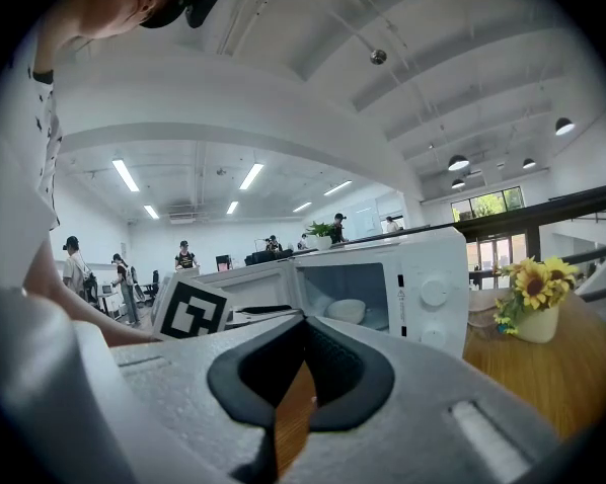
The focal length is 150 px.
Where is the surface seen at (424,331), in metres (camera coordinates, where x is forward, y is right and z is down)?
(0.181, 0.191, 0.143)

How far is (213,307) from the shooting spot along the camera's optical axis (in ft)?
0.446

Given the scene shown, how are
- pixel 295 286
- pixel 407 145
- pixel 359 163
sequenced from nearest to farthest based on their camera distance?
pixel 295 286
pixel 359 163
pixel 407 145

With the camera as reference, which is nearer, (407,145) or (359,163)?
(359,163)

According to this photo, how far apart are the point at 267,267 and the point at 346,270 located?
34.9cm

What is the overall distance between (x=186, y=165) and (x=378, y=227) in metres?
5.750

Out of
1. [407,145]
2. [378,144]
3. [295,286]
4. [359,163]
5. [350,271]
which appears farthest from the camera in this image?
[407,145]

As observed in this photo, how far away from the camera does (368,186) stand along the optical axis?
4717 mm

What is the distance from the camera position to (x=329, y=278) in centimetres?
58.9

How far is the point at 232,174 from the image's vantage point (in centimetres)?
395.1

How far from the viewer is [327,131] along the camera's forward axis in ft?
6.282

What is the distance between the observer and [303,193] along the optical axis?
5.526m

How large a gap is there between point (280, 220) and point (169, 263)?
4351 mm

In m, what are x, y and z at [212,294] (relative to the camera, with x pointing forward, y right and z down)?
(0.139, -0.092, 0.053)

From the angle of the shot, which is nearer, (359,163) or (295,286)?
(295,286)

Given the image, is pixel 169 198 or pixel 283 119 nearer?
pixel 283 119

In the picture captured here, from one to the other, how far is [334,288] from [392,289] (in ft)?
1.180

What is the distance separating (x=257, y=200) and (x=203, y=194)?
192.3 cm

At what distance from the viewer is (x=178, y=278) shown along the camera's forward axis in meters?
0.124

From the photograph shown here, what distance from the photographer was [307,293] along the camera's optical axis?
19.87 inches

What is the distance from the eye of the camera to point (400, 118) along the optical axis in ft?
8.798

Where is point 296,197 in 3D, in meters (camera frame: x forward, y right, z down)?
(5.682, -0.255, -1.672)

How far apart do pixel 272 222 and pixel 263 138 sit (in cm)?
472.7
